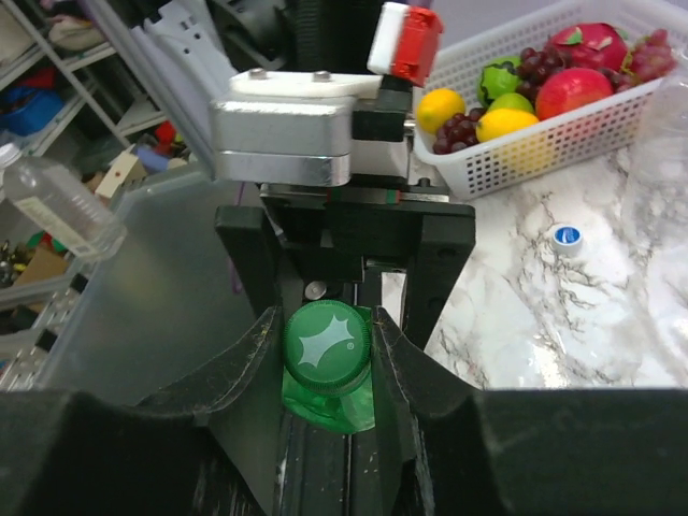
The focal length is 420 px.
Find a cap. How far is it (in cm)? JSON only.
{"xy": [326, 333], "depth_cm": 12.8}
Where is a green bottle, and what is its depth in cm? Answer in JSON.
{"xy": [328, 384], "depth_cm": 12.4}
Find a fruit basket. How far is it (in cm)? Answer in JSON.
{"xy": [603, 126], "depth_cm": 47.9}
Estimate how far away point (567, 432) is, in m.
0.032
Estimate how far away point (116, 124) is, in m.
2.414
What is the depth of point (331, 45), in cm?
18.5
